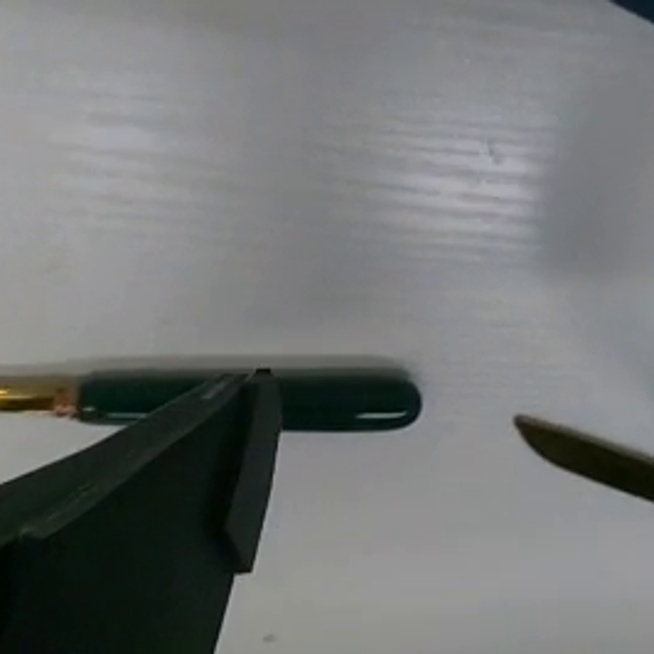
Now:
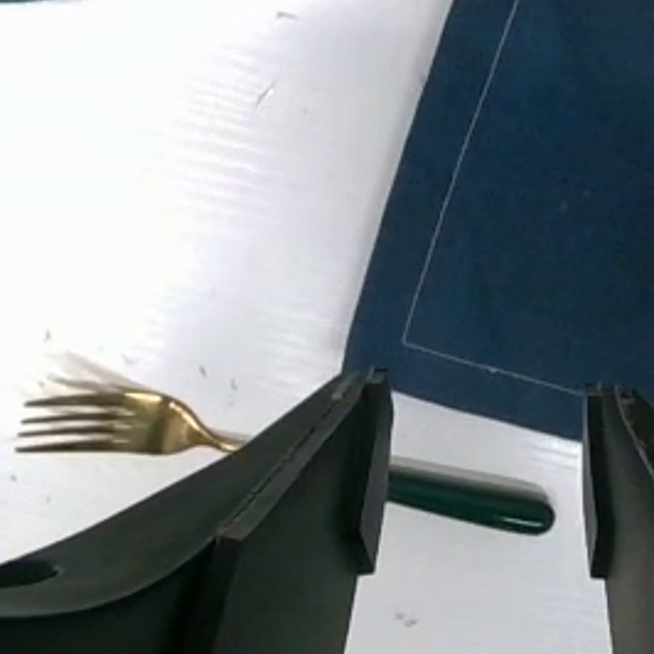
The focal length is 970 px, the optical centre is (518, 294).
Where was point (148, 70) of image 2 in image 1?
out of view
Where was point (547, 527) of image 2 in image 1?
[414, 415]
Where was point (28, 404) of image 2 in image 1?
out of view
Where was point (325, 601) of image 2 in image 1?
on the gripper
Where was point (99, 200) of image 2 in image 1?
out of view
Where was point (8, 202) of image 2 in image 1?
out of view
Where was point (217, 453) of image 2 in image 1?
out of view
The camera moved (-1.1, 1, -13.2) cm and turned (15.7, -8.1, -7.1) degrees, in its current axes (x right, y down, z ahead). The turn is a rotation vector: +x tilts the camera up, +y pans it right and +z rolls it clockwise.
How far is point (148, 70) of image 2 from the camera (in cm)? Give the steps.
Same point in image 1: out of view, so can't triangulate
Estimated depth: about 29.8 cm
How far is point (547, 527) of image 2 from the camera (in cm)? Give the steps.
Same point in image 1: (414, 415)
Lens distortion: small
Without the rotation = (414, 415) rotated by (-15.7, 8.1, 7.1) degrees = (517, 693)
Parallax in y = 693 - 527 = 166 px
Pixels from centre = 693 - 294 = 399 px
Depth = (focal length * move down - pixels from centre * move ahead) / parallax = (970 * 1 - 399 * (-13.2)) / 166 = (970 - (-5266.8)) / 166 = 6236.8 / 166 = 37.6 cm
